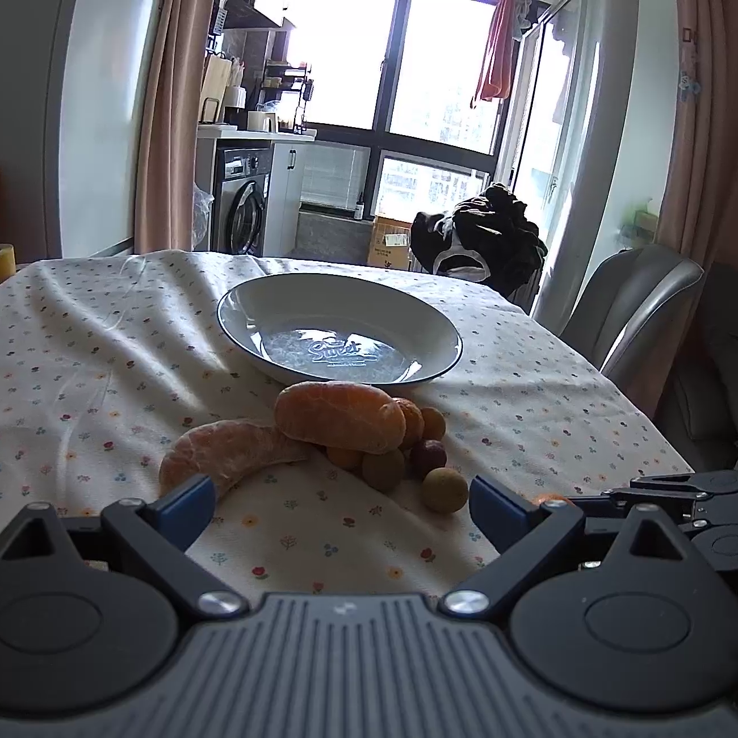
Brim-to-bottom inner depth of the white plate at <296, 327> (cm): 3.2 centimeters
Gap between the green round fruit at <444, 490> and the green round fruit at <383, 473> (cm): 1.3 centimeters
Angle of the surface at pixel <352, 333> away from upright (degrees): 86 deg
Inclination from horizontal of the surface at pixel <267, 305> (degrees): 34 deg
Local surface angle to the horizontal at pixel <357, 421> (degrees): 56 deg
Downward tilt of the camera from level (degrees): 30 deg
